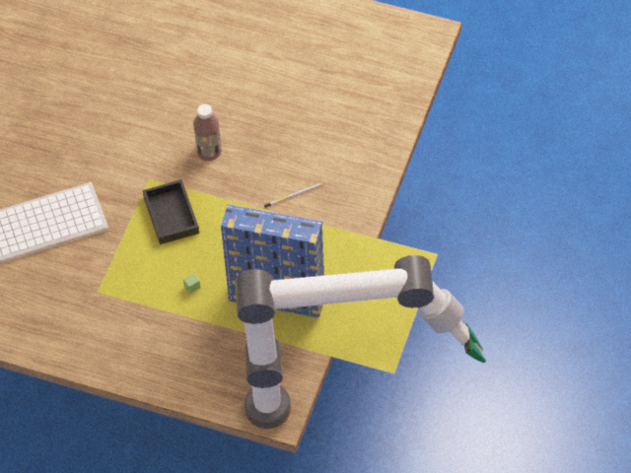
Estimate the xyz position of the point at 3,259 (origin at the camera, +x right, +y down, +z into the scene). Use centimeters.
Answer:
(-67.3, 5.0, 484.3)

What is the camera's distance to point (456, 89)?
5.900 metres

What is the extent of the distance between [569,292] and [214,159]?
1.060m

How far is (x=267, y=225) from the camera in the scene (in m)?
4.543

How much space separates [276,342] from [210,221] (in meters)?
0.514

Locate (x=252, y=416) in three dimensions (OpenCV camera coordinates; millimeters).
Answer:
(-128, 368, 4588)

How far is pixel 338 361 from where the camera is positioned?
17.874ft

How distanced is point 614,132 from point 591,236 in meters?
0.335

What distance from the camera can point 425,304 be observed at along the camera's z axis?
14.399 feet

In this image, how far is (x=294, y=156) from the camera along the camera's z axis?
4991mm

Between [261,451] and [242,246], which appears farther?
[261,451]

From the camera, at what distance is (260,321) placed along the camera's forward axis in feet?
14.016

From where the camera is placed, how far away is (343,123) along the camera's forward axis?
5038mm

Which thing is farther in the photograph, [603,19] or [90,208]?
[603,19]

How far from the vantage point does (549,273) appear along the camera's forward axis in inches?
219.40

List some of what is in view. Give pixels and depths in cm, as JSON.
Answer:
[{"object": "box", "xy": [272, 248], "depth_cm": 457.0}, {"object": "tray", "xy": [171, 212], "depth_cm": 491.1}]

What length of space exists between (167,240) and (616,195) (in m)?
1.374

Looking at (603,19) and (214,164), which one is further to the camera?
(603,19)
